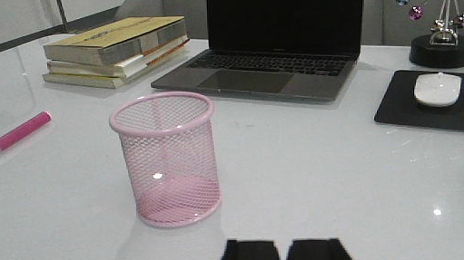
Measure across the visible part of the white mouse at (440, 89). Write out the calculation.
Physical size ≈ 5.7 cm
Opposite edges: (414, 89), (459, 89)
Apparent size = 459 - 414 = 45 px
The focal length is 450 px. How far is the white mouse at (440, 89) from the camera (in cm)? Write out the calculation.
Depth = focal length * physical size / apparent size = 450 * 5.7 / 45 = 57.0 cm
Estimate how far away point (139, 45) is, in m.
0.774
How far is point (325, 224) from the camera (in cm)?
39.8
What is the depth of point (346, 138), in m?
0.542
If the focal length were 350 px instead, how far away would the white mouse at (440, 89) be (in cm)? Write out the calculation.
Depth = focal length * physical size / apparent size = 350 * 5.7 / 45 = 44.3 cm
